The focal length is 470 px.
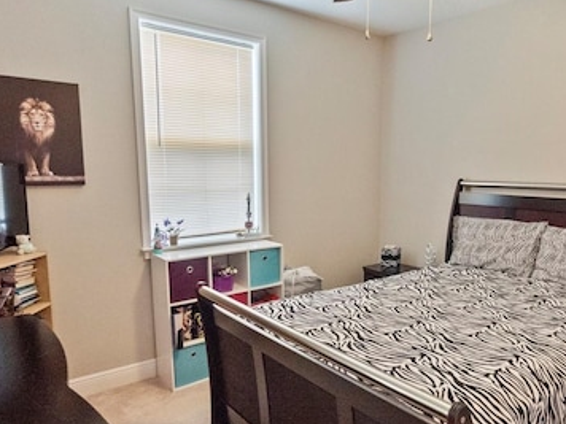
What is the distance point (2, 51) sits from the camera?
9.17 feet

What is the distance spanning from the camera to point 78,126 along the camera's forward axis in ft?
9.88

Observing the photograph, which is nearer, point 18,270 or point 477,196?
point 18,270

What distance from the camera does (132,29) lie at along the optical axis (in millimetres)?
3137

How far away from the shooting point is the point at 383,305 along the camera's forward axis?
2.41 m

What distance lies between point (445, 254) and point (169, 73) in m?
2.44

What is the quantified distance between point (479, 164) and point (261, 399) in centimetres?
252

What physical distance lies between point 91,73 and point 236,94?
100cm

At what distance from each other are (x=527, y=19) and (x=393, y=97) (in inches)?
51.6

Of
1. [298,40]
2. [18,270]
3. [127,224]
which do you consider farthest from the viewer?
[298,40]

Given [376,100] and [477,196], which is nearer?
[477,196]

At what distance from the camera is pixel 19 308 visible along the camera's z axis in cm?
267

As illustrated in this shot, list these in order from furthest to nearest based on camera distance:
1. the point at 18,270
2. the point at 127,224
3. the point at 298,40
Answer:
the point at 298,40, the point at 127,224, the point at 18,270

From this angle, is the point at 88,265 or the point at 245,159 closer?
the point at 88,265

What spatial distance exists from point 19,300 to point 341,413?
1.95 m

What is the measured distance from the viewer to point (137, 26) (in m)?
3.16

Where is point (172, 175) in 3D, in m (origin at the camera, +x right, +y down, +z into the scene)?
(-0.75, -0.25, 3.44)

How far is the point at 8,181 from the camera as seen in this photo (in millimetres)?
2708

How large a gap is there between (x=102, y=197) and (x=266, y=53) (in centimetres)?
160

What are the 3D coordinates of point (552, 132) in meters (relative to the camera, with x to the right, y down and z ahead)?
(1.89, -0.56, 3.07)

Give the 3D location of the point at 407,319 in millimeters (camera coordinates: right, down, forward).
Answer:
(613, 528, 2179)

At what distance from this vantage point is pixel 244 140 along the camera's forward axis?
3.72 m

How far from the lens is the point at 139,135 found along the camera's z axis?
10.6ft
